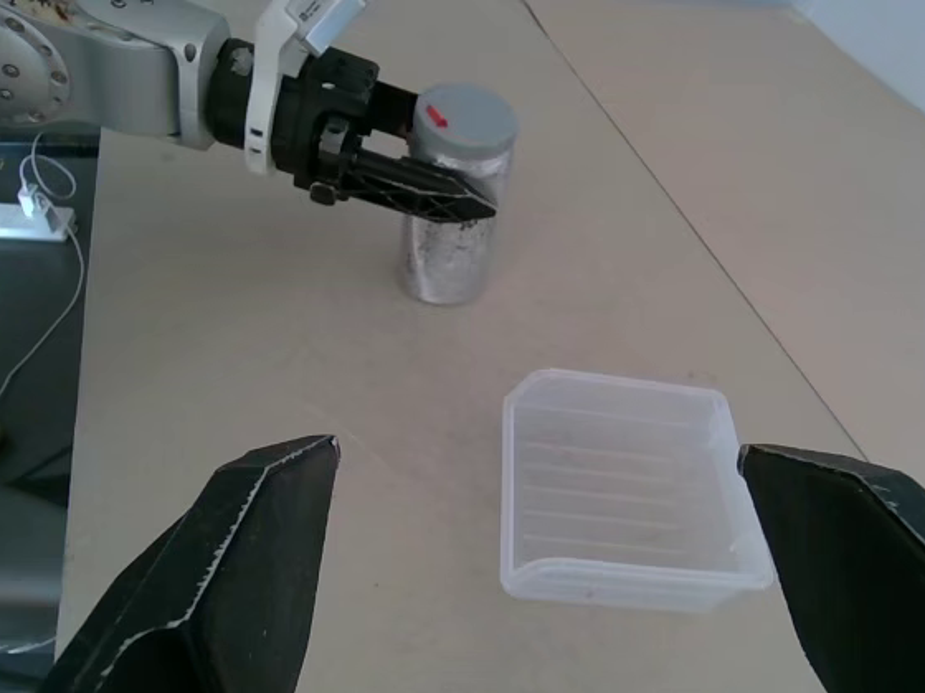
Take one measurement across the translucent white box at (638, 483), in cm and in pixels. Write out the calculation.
True size ≈ 11.6 cm
Opposite edges: (636, 607), (640, 381)
Apparent size = √((640 − 636)² + (607 − 381)²) = 226 px
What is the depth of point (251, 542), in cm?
7.0
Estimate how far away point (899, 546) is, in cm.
6.9
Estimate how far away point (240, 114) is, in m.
0.301
